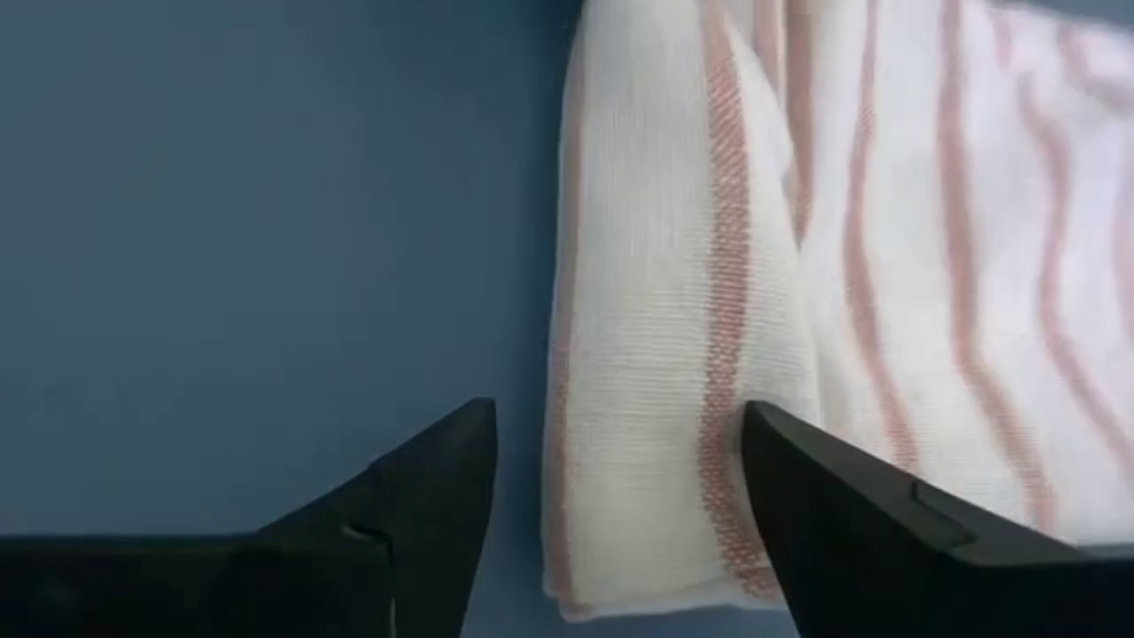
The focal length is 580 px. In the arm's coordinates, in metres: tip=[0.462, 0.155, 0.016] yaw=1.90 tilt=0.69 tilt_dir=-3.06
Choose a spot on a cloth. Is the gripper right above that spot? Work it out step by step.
Cloth: pixel (847, 202)
Going straight down, the gripper lands at: (625, 418)
Gap right in the image ≈ 0.070 m
Gap up in the image ≈ 0.063 m
Image right, in the arm's axes = (cos(yaw), sin(yaw)) = (cos(1.90), sin(1.90)) = (-0.323, 0.946)
Image up, in the arm's axes = (-sin(yaw), cos(yaw)) = (-0.946, -0.323)
Move = gap right * image right + gap up * image up = 0.070 * (-0.323, 0.946) + 0.063 * (-0.946, -0.323) = (-0.082, 0.046) m
New position = tip + move = (0.462, 0.155) + (-0.082, 0.046) = (0.380, 0.201) m
Length of the move = sqrt((-0.082)^2 + 0.046^2) = 0.094 m
Lined up (within 0.02 m)? 0.094 >= 0.02, so no
